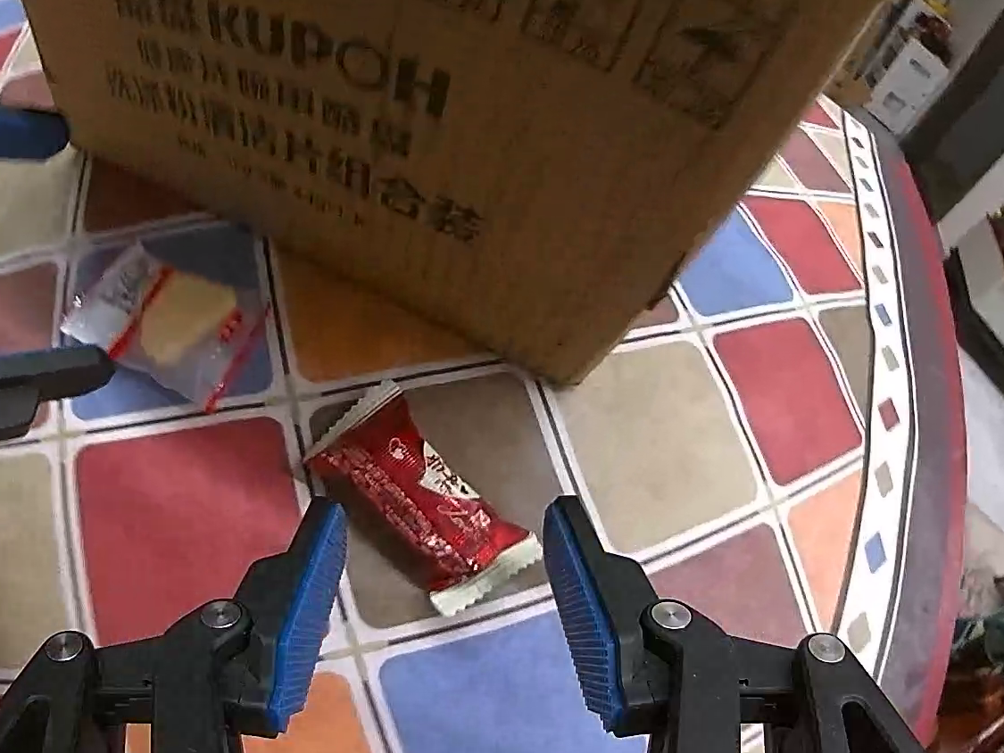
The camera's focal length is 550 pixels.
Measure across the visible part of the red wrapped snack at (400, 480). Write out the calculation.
True size ≈ 6.2 cm
Edge pixels: (343, 418), (497, 584)
Size in the image = √((497 − 343)² + (584 − 418)²) = 226 px
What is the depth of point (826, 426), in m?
0.19
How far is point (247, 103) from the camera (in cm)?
12.6
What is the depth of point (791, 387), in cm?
19.8
